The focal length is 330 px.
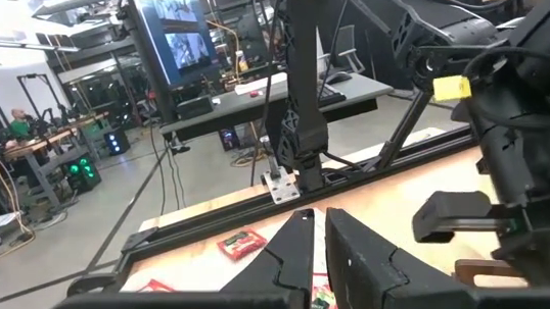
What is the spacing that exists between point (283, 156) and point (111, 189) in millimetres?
4121

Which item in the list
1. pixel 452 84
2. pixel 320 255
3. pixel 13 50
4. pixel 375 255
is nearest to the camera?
pixel 375 255

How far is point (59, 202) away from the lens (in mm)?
3953

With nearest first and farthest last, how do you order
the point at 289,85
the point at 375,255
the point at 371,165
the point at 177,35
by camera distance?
the point at 375,255, the point at 289,85, the point at 371,165, the point at 177,35

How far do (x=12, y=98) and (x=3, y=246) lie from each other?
2102mm

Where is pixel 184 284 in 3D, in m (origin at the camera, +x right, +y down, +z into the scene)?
(-0.135, 0.195, 0.495)

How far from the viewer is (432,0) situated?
32.0 centimetres

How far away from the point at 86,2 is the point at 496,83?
5252 mm

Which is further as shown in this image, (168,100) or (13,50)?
(13,50)

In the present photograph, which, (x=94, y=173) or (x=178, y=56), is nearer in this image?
(x=178, y=56)

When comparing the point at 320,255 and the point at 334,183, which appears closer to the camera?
the point at 320,255

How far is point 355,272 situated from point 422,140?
27.66 inches

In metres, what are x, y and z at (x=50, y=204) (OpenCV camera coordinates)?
(-2.590, 0.579, 3.844)

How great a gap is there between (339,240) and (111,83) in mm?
5501

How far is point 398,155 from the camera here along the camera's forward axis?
26.21 inches

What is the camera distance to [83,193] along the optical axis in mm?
4371

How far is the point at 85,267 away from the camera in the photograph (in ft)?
8.104

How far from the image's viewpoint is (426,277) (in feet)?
0.195

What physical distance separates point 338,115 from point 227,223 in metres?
0.600

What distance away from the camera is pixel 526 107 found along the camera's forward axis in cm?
22.6

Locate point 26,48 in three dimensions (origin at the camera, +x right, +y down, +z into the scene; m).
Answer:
(-3.312, -1.414, 4.465)

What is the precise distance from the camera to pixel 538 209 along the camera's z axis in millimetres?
205

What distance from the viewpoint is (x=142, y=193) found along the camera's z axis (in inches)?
146.47
